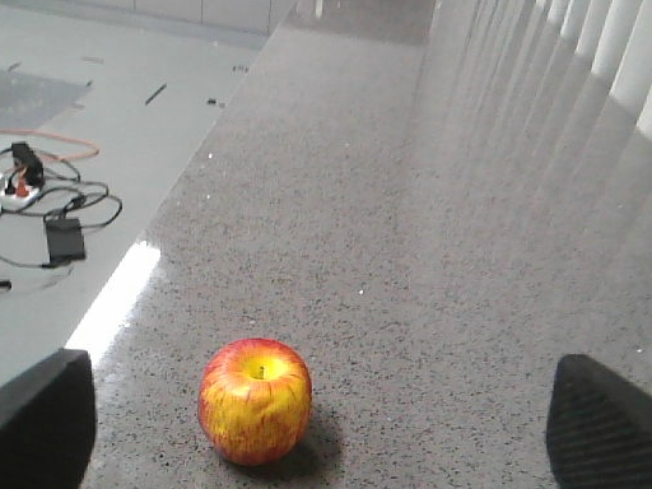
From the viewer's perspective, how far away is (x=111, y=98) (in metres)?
2.927

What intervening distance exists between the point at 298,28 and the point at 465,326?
2.997 ft

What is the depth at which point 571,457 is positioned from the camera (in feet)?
0.356

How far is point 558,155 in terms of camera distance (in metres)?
0.925

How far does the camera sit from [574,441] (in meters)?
0.108

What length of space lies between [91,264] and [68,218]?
0.883 feet

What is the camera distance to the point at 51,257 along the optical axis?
6.194 ft

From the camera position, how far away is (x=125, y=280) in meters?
0.546

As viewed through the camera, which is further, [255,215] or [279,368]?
[255,215]

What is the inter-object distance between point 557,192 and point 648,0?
56.4cm

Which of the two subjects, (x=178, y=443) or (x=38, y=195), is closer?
(x=178, y=443)

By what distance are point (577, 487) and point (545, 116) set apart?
41.15 inches

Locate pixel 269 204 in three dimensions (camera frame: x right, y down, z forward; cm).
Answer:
(-6.2, -4.4, 68.7)

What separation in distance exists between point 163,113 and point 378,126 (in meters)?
2.149

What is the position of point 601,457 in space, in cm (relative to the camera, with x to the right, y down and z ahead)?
(4.3, 3.3, 9.9)

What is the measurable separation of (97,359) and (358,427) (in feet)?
0.647

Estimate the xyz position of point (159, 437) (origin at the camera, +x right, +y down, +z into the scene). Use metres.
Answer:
(-0.109, 0.127, 0.416)

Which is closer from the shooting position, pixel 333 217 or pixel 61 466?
pixel 61 466

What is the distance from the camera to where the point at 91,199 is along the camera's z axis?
2.190m

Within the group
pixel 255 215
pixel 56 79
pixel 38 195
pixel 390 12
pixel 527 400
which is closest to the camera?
pixel 527 400

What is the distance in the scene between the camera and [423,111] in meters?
0.997

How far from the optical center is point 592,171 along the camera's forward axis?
898mm

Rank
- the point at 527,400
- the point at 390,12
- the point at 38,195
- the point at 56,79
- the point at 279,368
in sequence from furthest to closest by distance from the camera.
the point at 56,79, the point at 38,195, the point at 390,12, the point at 527,400, the point at 279,368
